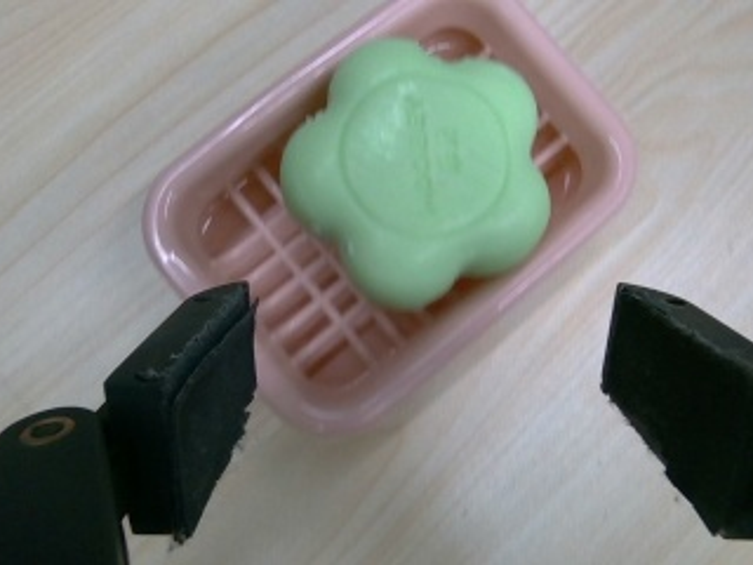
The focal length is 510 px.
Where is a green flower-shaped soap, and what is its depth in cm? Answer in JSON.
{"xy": [417, 163], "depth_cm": 11.8}
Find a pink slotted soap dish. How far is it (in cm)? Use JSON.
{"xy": [217, 205], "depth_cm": 14.7}
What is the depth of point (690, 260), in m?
0.173
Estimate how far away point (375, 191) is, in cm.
11.7
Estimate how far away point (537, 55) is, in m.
0.142
